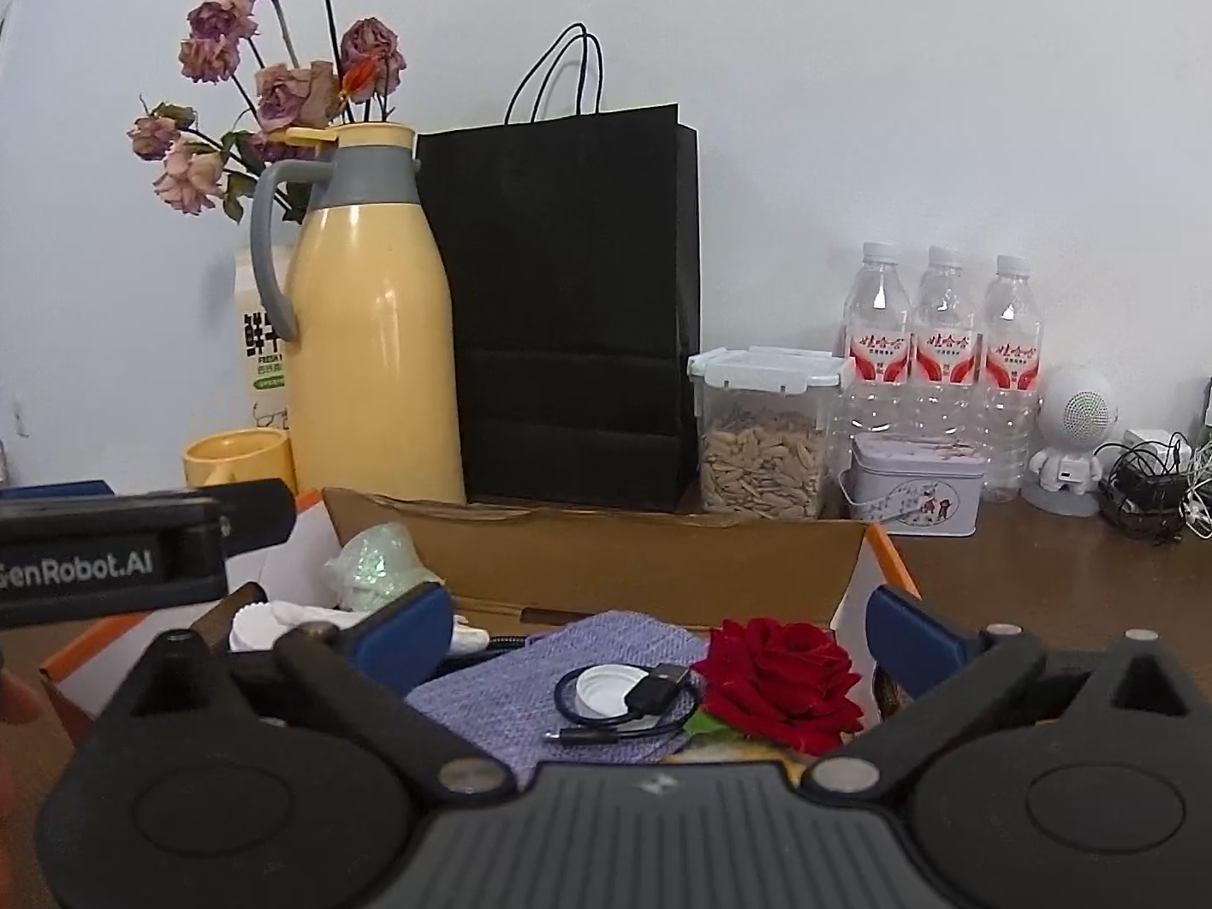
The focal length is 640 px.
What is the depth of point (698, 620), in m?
0.35
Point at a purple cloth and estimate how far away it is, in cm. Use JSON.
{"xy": [496, 703], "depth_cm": 20.3}
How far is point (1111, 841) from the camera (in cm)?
3.8
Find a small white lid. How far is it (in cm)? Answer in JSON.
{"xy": [781, 371], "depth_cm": 45.6}
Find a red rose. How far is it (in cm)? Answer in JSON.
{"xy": [777, 680], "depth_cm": 18.1}
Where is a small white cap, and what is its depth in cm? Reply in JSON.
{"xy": [876, 251], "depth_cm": 52.5}
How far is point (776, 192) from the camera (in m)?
0.56
